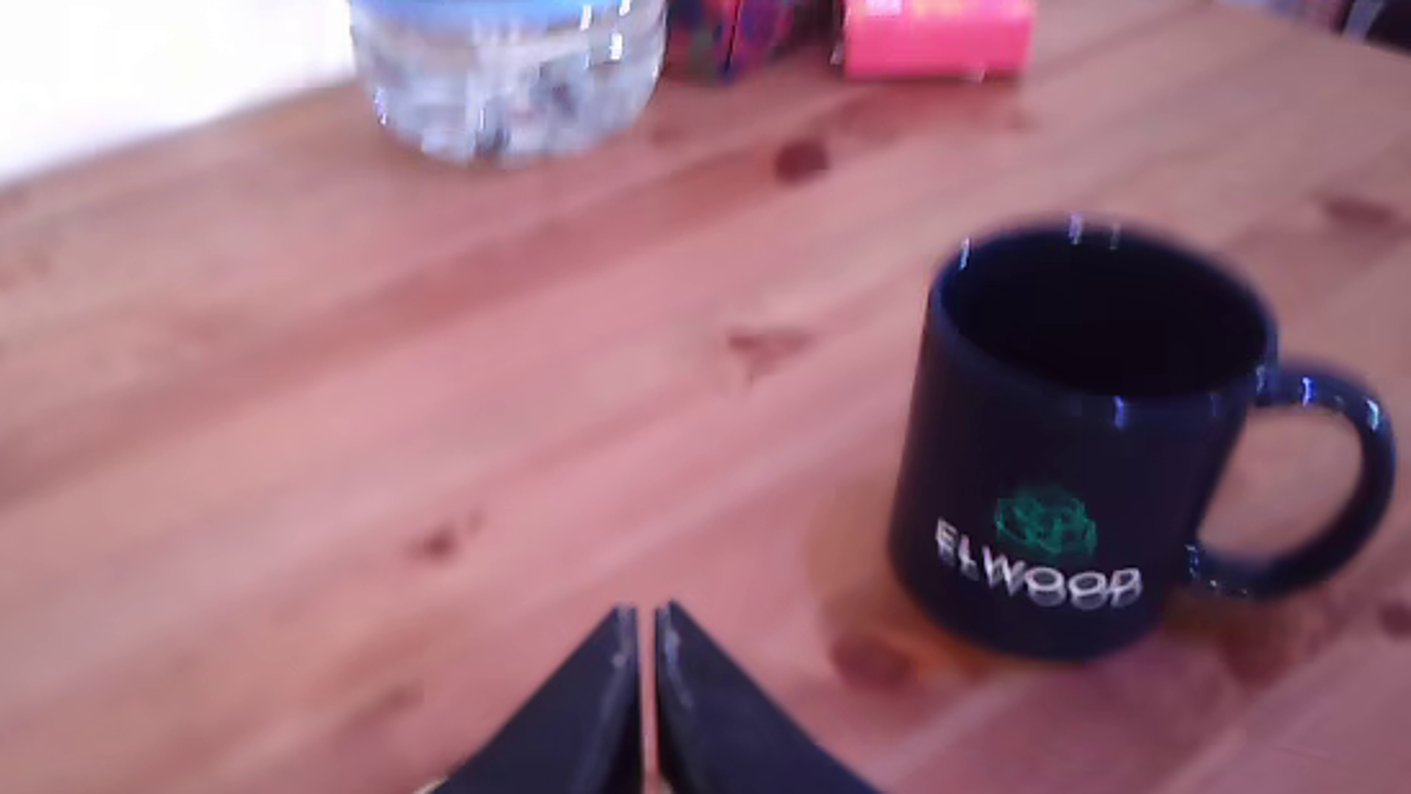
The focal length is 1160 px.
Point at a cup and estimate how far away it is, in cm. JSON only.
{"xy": [1078, 438], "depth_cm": 27.2}
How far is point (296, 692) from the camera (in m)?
0.328
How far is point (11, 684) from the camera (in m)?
0.334
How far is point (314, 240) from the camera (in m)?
0.509
